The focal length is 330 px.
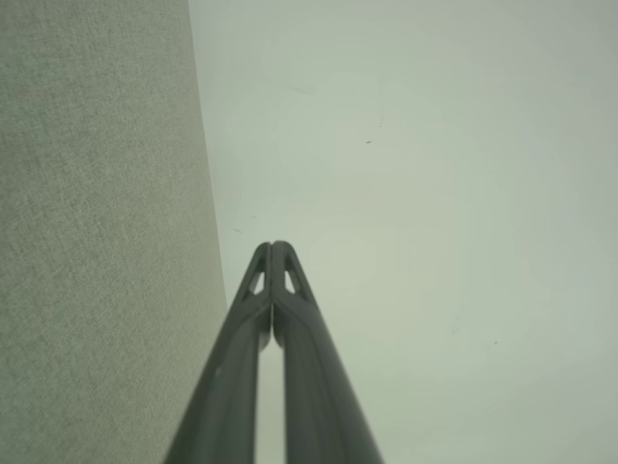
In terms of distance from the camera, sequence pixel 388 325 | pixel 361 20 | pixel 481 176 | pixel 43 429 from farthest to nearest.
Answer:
pixel 388 325
pixel 481 176
pixel 361 20
pixel 43 429

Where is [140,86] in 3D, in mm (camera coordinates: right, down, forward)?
(-154, -135, 281)

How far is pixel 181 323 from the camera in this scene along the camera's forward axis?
375 millimetres

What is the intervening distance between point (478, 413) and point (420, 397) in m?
0.15

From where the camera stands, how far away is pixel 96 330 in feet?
0.66

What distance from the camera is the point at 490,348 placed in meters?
0.70

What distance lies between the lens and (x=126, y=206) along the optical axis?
251mm

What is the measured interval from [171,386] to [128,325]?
0.13 meters

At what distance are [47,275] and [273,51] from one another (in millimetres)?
473

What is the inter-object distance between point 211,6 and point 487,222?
22.54 inches

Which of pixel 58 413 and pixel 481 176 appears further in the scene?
pixel 481 176

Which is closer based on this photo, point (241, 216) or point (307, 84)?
point (307, 84)

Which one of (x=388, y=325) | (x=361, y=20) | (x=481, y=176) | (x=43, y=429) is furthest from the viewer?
(x=388, y=325)

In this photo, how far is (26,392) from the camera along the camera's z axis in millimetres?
143

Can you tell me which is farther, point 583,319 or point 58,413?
point 583,319

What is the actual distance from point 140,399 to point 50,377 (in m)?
0.12

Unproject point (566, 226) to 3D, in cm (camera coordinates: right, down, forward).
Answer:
(45.0, -1.0, 60.6)

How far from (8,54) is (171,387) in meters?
0.33

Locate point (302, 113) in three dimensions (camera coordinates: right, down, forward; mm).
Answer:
(-12, -199, 551)

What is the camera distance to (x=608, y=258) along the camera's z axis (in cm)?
63.0

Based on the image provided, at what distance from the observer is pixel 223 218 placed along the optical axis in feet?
2.00

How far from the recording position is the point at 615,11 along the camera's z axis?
0.48 m

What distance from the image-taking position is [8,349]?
13.4 centimetres
